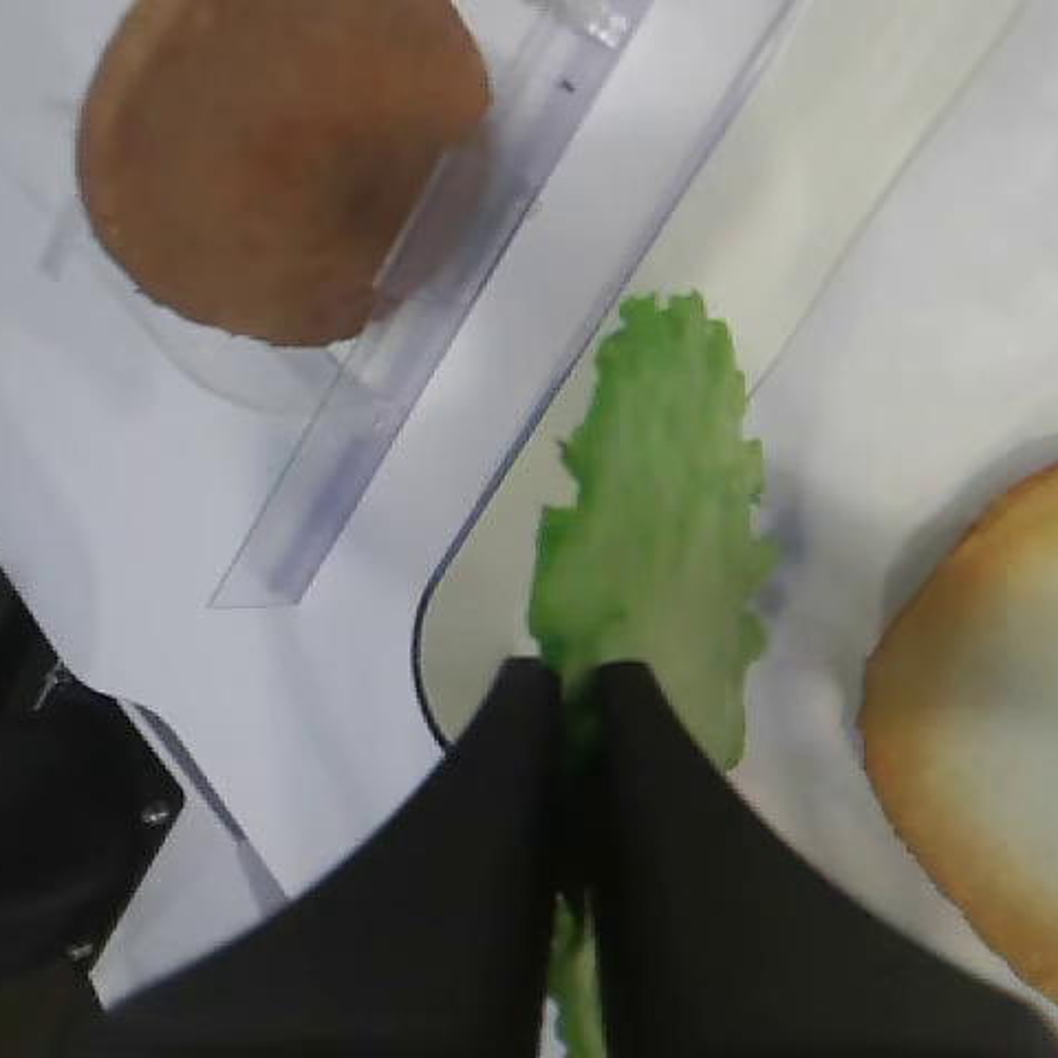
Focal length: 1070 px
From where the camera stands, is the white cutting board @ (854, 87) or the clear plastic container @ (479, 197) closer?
The white cutting board, by the look of it.

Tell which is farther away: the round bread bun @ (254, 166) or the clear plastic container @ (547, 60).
Looks like the clear plastic container.

